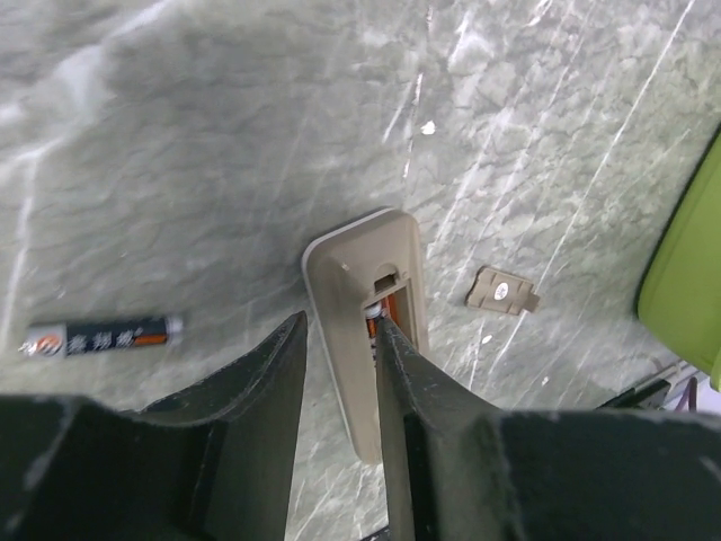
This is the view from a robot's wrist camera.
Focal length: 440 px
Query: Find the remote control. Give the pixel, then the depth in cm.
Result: (358, 338), 18 centimetres
